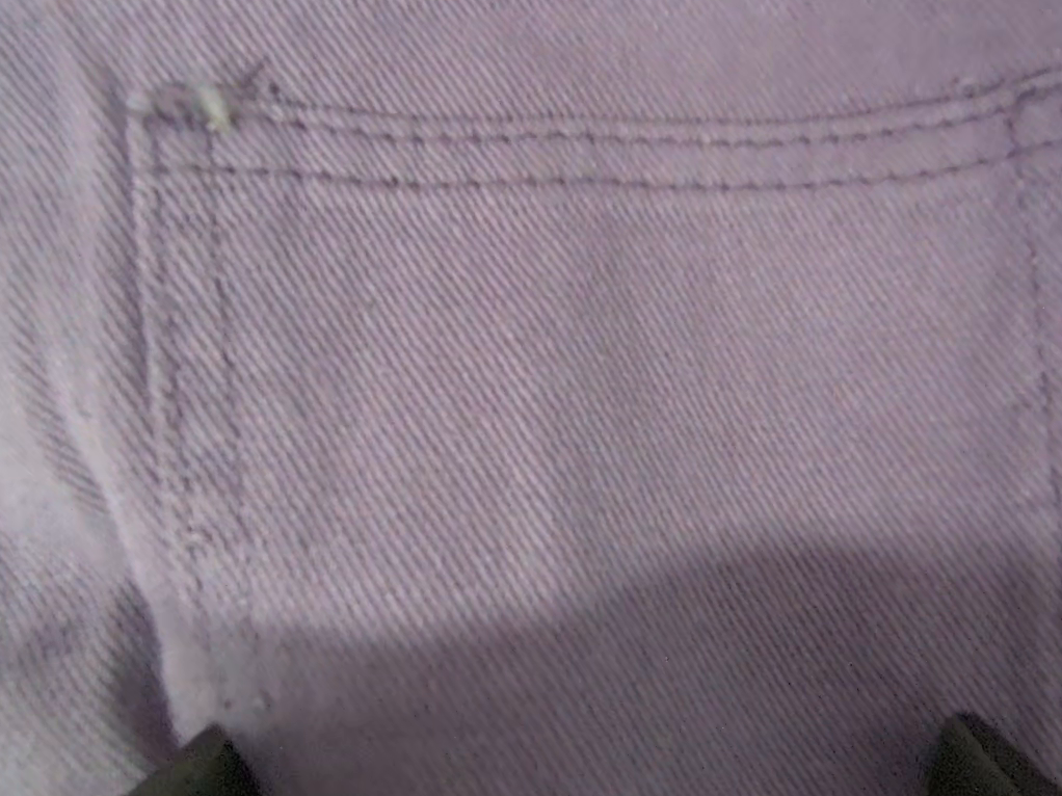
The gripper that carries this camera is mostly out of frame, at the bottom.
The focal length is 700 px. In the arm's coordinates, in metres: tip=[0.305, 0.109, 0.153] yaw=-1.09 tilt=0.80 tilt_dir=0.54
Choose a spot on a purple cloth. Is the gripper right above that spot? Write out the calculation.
Purple cloth: pixel (583, 323)
Going straight down, the gripper lands at: (596, 782)
Offset right in the picture ≈ 0.000 m
Offset up in the picture ≈ 0.053 m
Picture right, in the arm's axes = (cos(yaw), sin(yaw)) = (cos(-1.09), sin(-1.09)) = (0.462, -0.887)
Picture up, in the arm's axes = (-sin(yaw), cos(yaw)) = (0.887, 0.462)
Move = offset right * picture right + offset up * picture up = 0.000 * (0.462, -0.887) + 0.053 * (0.887, 0.462) = (0.047, 0.024) m
New position = tip + move = (0.305, 0.109) + (0.047, 0.024) = (0.352, 0.133) m
Distance to move = sqrt(0.047^2 + 0.024^2) = 0.053 m
Lined up (within 0.02 m)? 0.053 >= 0.02, so no
